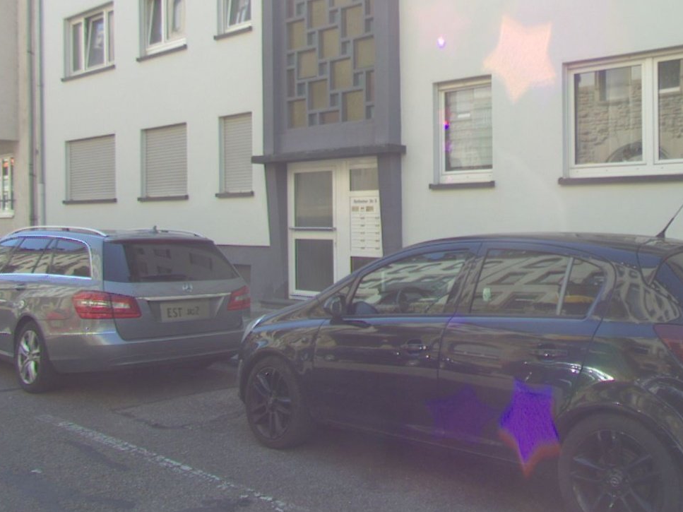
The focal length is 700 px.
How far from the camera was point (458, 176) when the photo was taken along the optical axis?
9362 millimetres

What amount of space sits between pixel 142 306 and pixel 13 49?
607 inches

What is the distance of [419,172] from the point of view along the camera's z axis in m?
9.71

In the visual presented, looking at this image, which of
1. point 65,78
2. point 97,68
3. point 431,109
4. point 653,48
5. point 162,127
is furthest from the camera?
point 97,68

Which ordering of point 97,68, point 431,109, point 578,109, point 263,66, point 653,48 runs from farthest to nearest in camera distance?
point 97,68 > point 263,66 > point 431,109 > point 578,109 > point 653,48

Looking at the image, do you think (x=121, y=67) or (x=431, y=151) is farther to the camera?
(x=121, y=67)

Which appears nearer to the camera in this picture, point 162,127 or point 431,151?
point 431,151

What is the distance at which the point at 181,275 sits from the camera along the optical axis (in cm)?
675

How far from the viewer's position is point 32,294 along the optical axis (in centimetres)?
685

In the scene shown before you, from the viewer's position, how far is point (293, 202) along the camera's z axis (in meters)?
11.7

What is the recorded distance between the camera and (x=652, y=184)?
733 centimetres

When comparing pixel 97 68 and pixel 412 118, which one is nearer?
pixel 412 118

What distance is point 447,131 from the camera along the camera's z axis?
31.5 ft

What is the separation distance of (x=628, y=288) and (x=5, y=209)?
67.2 ft

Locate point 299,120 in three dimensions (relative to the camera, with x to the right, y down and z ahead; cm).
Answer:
(-68, -220, 1185)

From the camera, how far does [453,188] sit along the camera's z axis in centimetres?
925

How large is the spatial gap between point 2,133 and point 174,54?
7.45 meters

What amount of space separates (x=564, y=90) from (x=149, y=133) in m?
9.49

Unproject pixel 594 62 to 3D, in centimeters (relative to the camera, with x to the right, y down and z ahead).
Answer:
(296, -220, 782)

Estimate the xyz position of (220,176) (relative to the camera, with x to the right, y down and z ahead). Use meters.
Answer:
(-2.12, -1.42, 13.13)

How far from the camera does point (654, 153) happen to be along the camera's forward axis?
24.3ft

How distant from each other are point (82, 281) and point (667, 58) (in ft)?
20.5

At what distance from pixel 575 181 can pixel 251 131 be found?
643 centimetres
